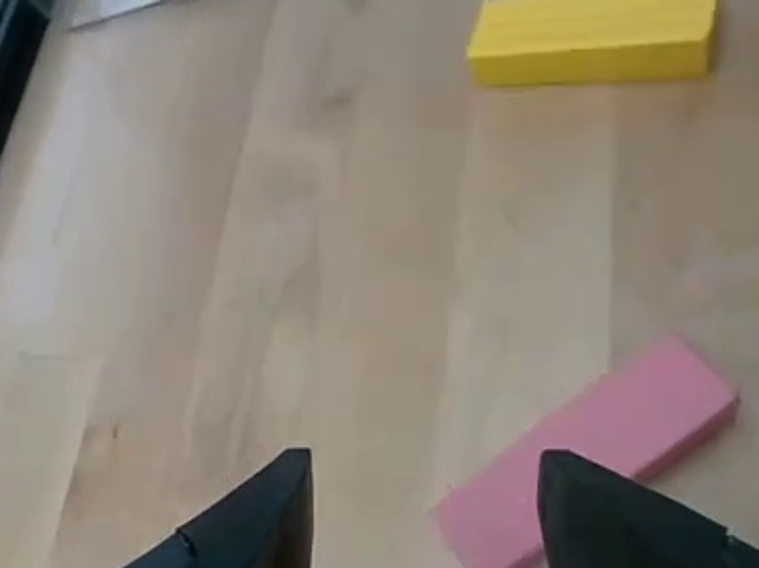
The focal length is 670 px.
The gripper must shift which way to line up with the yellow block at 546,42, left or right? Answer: right
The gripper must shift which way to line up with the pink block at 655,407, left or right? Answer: right
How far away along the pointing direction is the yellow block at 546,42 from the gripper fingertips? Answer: roughly 0.13 m
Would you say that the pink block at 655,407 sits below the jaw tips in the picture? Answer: no
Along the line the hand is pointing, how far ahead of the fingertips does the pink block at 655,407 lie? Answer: roughly 0.05 m
